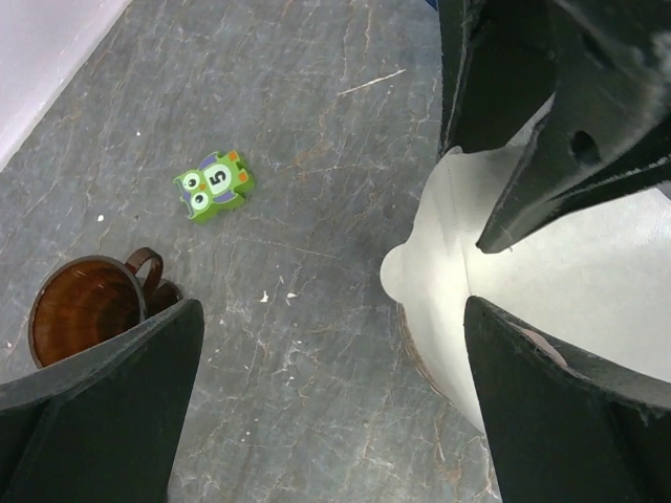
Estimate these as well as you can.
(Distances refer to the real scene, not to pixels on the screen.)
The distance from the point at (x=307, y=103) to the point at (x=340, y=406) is 0.29 metres.
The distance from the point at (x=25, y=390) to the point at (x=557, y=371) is 0.10 metres.
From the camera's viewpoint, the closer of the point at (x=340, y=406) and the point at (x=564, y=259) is the point at (x=564, y=259).
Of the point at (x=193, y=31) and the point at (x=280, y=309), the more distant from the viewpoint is the point at (x=193, y=31).
